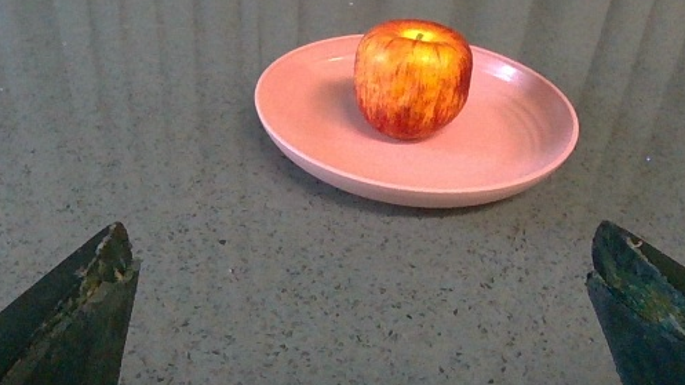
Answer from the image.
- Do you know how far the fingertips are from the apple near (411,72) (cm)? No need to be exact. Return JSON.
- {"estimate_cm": 21}
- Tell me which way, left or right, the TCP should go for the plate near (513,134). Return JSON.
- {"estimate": "right"}
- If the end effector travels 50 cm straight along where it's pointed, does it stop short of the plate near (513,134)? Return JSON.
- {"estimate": false}
